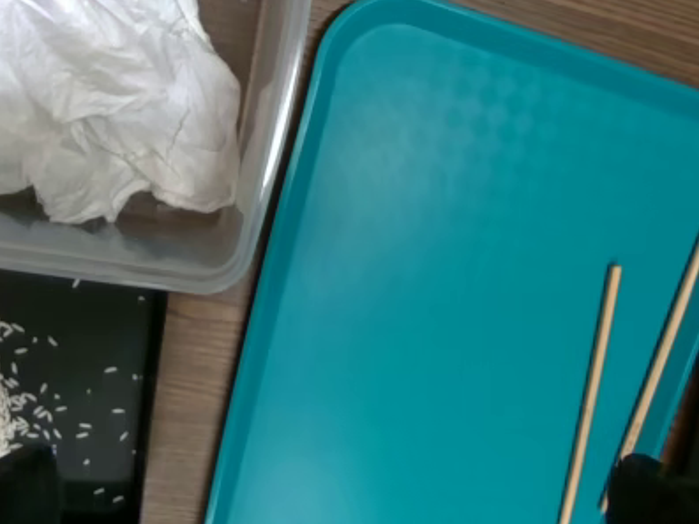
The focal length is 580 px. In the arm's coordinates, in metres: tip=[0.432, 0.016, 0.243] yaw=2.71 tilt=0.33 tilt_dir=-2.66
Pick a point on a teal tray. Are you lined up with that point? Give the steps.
Teal tray: pixel (509, 164)
Where the gripper would land: (247, 250)
Gap right in the picture ~ 0.158 m
Gap up in the picture ~ 0.051 m
Picture right, in the arm's axes = (cos(yaw), sin(yaw)) = (cos(2.71), sin(2.71)) = (-0.908, 0.418)
Picture up, in the arm's axes = (-sin(yaw), cos(yaw)) = (-0.418, -0.908)
Move = gap right * picture right + gap up * picture up = 0.158 * (-0.908, 0.418) + 0.051 * (-0.418, -0.908) = (-0.165, 0.020) m
Target = tip + move = (0.432, 0.016) + (-0.165, 0.020) = (0.267, 0.036) m
Distance to move = sqrt((-0.165)**2 + 0.020**2) = 0.166 m
Lined up (within 0.02 m)? 0.166 >= 0.02, so no
